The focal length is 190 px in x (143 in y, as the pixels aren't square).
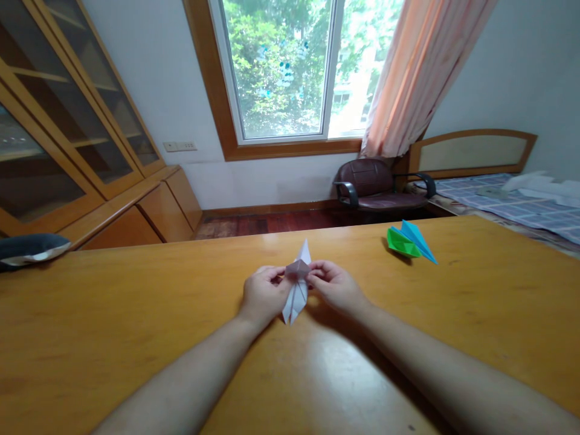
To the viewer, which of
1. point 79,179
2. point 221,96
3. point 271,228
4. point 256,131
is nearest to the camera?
point 79,179

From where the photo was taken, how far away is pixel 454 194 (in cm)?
151.3

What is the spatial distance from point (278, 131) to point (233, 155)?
426.4 cm

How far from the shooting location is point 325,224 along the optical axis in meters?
1.895

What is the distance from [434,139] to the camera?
1585 mm

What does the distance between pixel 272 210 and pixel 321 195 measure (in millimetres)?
537

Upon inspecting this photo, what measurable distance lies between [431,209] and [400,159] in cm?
66.6

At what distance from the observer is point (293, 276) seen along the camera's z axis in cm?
34.3

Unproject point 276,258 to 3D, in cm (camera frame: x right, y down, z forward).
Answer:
(-3.6, 14.5, 49.8)

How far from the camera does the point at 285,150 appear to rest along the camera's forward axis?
160.1 cm

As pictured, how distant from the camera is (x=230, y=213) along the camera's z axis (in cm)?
192.7

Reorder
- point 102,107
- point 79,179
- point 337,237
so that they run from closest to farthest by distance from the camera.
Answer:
1. point 337,237
2. point 79,179
3. point 102,107

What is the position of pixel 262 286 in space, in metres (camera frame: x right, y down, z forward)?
(-0.046, 0.150, 0.304)

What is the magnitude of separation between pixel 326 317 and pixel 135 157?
1483 mm

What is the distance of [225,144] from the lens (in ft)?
4.837

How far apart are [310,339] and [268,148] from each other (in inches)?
64.24

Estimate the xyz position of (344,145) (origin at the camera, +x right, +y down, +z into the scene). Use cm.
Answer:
(46.2, -83.7, 169.2)

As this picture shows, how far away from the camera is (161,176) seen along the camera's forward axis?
48.41 inches

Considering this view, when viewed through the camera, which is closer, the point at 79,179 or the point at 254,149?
the point at 79,179

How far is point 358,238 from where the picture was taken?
22.33 inches

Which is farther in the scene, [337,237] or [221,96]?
[221,96]

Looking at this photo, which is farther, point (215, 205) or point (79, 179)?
point (215, 205)

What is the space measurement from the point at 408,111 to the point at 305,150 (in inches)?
31.23
